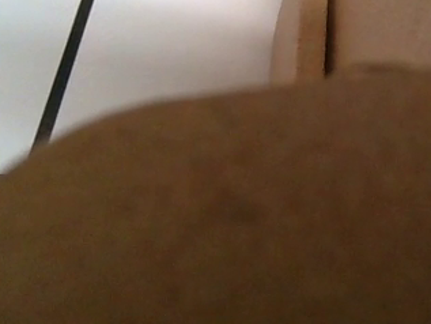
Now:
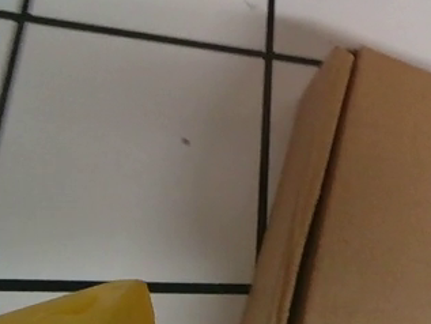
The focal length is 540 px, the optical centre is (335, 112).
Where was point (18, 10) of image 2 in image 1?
out of view
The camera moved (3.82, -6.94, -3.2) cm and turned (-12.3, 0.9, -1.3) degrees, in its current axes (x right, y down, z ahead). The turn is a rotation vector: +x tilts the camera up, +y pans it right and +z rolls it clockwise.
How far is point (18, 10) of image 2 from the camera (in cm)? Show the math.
Same point in image 1: out of view, so can't triangulate
Depth by eye ≈ 21.1 cm
